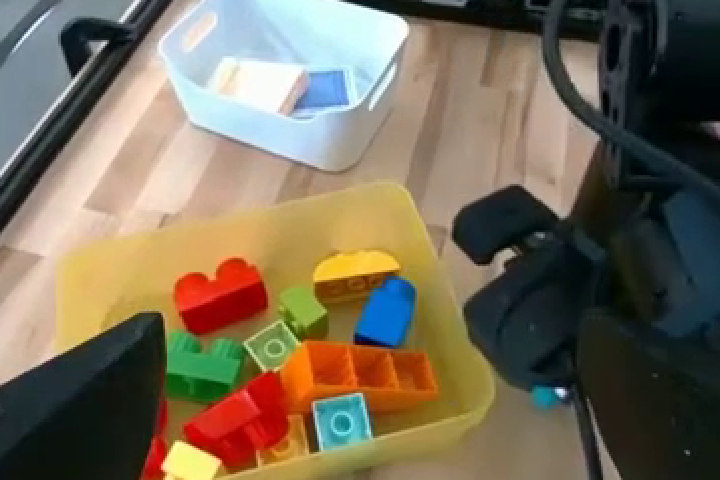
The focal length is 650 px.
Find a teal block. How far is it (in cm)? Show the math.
Position in the image: (341, 418)
Edge pixels: (316, 426), (367, 416)
Size in pixels = sqrt((367 - 316)**2 + (426 - 416)**2) = 52 px
True size ~ 3.2 cm
Depth = focal length * true size / size in pixels = 650 * 3.2 / 52 = 40.0 cm
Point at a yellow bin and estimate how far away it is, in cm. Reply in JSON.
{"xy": [117, 275], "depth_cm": 48.2}
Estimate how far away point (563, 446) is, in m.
0.43
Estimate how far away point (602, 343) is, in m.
0.10
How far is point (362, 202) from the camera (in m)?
0.49
